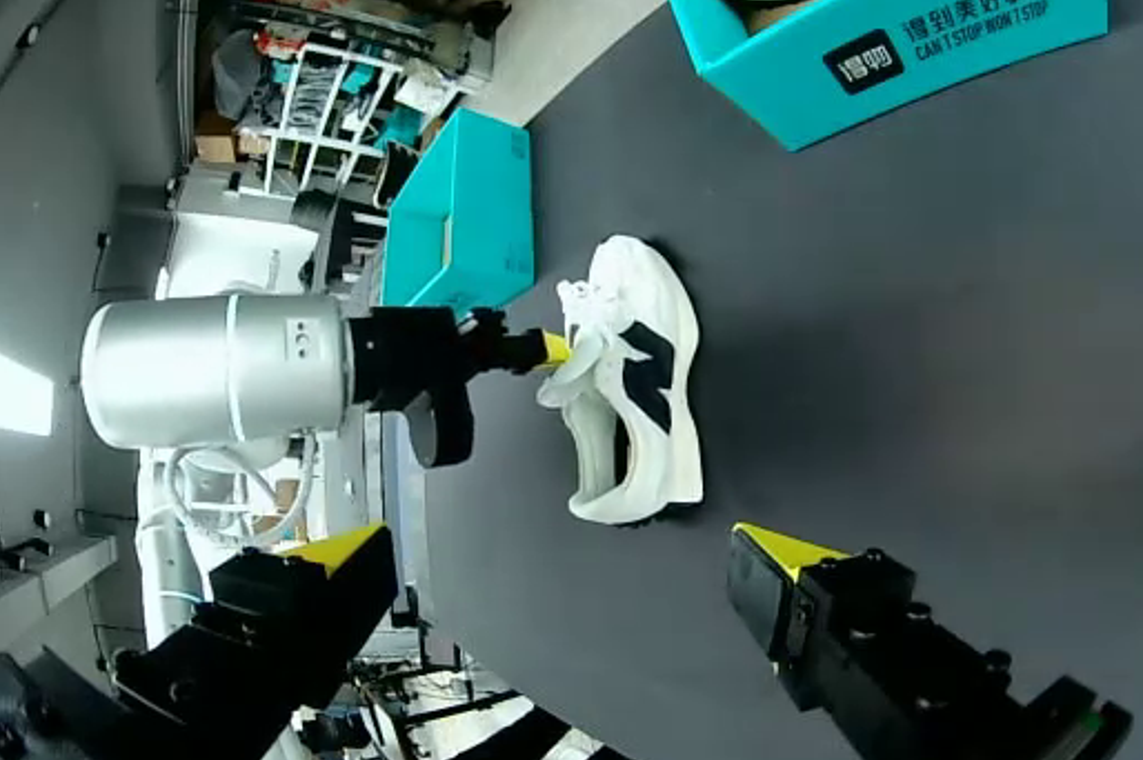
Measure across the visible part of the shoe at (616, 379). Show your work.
Real size ≈ 13.1 cm
Opposite edges: (545, 382), (685, 378)
Apparent size = sqrt((685 - 545)^2 + (382 - 378)^2) = 140 px
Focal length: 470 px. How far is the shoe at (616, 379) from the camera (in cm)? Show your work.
Distance from the camera = focal length * real size / apparent size = 470 * 13.1 / 140 = 44.0 cm
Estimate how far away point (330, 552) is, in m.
0.085
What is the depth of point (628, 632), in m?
0.471
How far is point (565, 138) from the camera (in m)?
0.657
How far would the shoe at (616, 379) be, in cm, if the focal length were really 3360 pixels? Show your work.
Distance from the camera = focal length * real size / apparent size = 3360 * 13.1 / 140 = 314.4 cm
